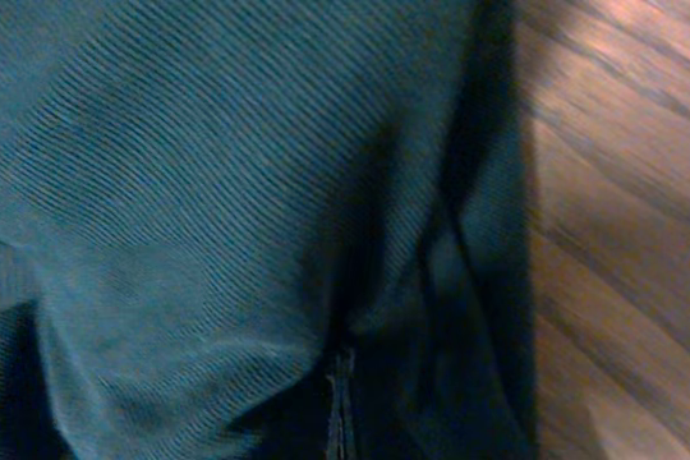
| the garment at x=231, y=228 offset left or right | Left by 2.1 centimetres. |
